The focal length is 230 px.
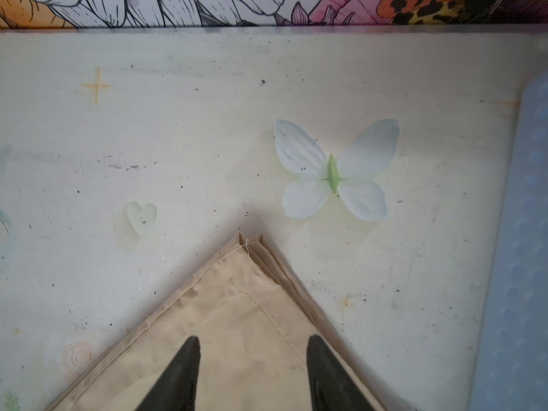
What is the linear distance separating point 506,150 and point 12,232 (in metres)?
0.479

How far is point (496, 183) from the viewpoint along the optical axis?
0.649 ft

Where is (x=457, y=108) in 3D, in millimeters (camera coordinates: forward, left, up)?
(202, -145, 72)

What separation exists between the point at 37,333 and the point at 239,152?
0.291 m

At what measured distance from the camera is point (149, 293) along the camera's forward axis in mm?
217

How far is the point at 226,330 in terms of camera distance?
209 millimetres

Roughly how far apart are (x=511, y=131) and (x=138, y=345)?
0.369 meters

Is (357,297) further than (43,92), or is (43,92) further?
(43,92)

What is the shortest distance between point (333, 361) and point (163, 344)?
0.672ft

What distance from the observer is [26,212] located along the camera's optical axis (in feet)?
0.760

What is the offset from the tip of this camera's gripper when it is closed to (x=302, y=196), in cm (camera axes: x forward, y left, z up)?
(11.8, -3.3, 6.2)

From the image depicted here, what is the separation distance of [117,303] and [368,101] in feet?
0.982

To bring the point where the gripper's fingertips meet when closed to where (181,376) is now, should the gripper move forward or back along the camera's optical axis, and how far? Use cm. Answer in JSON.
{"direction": "back", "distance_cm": 2.5}

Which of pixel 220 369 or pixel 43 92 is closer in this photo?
pixel 220 369

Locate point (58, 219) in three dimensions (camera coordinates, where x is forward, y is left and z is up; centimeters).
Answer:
(22.8, 23.3, -1.3)

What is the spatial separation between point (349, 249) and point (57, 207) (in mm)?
301

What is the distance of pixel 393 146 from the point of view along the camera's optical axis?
0.672 feet

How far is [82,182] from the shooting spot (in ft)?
0.745

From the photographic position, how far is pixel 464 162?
0.657 feet

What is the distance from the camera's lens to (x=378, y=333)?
20.0 centimetres

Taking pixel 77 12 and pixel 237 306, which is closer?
pixel 237 306

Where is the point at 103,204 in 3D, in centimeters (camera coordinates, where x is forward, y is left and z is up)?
(22.4, 17.8, 0.1)

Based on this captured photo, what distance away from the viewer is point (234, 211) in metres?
0.213

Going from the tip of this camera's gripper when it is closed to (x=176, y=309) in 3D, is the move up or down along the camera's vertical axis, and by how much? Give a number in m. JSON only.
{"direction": "down", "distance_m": 0.040}

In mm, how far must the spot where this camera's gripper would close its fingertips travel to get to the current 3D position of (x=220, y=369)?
154
